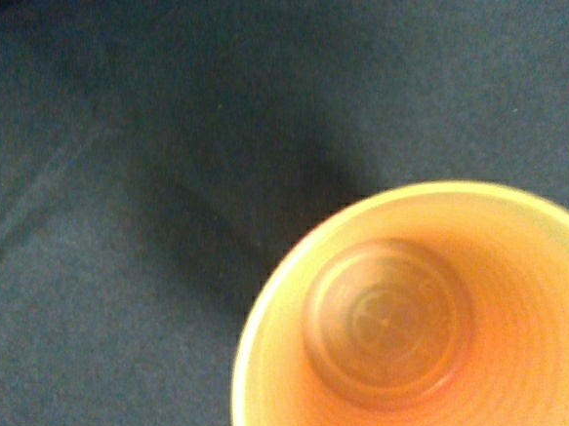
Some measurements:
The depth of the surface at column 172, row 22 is 8.3 in.
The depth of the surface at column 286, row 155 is 8.2 in.
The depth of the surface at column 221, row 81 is 8.3 in.
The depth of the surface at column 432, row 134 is 8.1 in.
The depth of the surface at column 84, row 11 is 8.3 in.
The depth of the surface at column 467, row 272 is 6.9 in.
